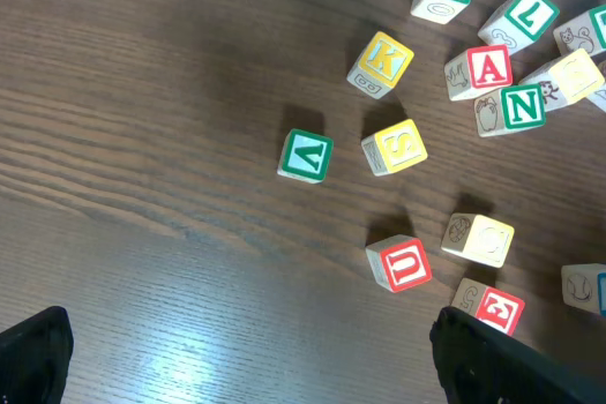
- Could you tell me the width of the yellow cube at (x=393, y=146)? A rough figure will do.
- about 0.04 m
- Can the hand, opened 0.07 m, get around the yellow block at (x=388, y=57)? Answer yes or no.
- yes
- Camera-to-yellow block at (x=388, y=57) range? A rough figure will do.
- about 0.26 m
